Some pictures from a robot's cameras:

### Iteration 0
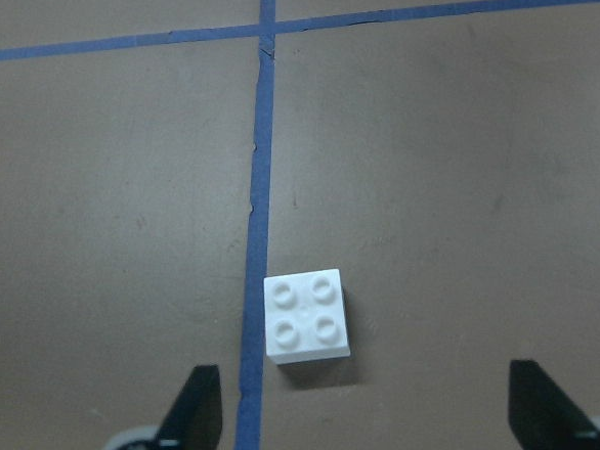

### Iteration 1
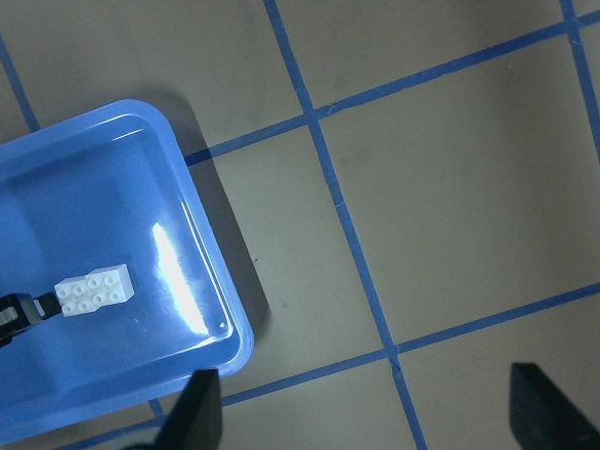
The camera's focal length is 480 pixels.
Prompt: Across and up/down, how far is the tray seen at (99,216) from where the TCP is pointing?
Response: Correction is 0.228 m left and 0.014 m up.

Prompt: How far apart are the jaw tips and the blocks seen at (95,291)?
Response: Roughly 0.365 m.

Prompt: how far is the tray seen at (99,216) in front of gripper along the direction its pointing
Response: 0.295 m in the pointing direction.

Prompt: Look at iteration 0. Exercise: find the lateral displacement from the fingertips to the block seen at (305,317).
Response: Probably 0.020 m left.

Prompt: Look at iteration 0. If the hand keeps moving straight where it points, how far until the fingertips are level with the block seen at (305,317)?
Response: About 0.030 m along the axis.

